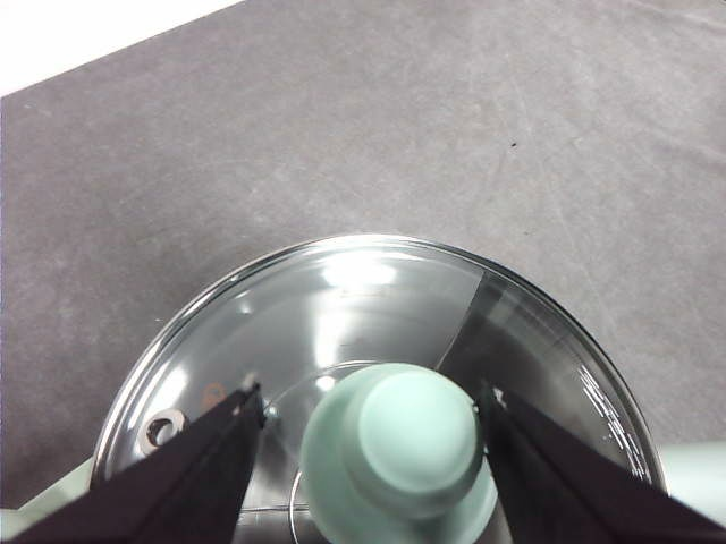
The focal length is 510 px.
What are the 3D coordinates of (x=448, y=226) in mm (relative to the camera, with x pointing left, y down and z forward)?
(-56, -34, 374)

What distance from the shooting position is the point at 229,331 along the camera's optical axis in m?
0.164

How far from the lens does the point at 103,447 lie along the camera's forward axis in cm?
13.7

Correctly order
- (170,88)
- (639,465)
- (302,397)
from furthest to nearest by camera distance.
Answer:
(170,88) > (302,397) > (639,465)

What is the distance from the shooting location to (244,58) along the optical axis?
0.448 m

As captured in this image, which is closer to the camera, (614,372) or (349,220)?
(614,372)

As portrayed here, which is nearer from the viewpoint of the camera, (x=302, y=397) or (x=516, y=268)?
(x=302, y=397)

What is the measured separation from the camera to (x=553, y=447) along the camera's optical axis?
88 millimetres

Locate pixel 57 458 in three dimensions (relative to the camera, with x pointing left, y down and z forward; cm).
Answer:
(16.3, 9.7, 26.8)

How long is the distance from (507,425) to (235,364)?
0.309 feet

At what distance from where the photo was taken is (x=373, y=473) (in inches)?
4.13

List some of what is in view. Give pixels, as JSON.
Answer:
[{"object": "glass lid", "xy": [339, 305]}]

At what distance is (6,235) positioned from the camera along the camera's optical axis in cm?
33.5

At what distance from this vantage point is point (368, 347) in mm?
185

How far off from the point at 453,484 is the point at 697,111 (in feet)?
1.626

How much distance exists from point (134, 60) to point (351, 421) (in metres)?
0.430

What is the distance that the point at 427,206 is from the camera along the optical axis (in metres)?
0.381

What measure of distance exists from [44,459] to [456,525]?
0.806 ft
